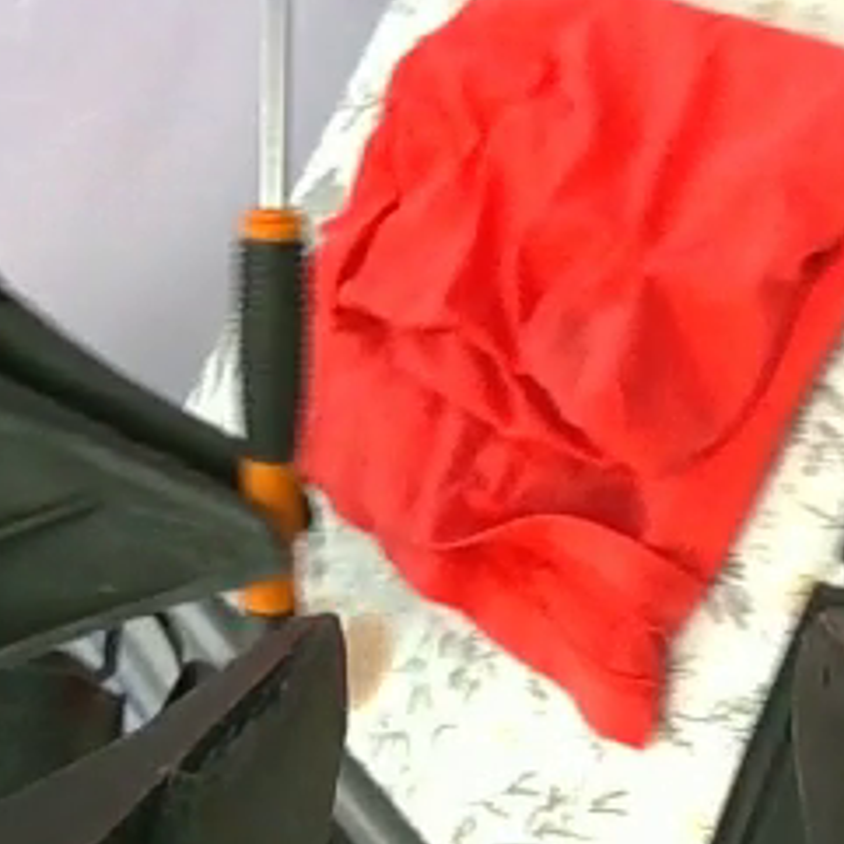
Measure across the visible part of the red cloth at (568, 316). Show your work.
True span ≈ 23.7 cm
Edges: (425, 595), (721, 18)
Span in pixels = √((721 − 425)² + (595 − 18)²) = 648 px
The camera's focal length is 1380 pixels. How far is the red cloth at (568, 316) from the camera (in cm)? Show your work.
Depth = focal length × true span ÷ span in pixels = 1380 × 23.7 ÷ 648 = 50.5 cm
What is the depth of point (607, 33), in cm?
53.6
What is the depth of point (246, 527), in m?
0.246
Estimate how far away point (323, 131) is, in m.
0.733
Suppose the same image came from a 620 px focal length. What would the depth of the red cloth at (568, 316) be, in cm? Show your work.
Depth = focal length × true span ÷ span in pixels = 620 × 23.7 ÷ 648 = 22.7 cm
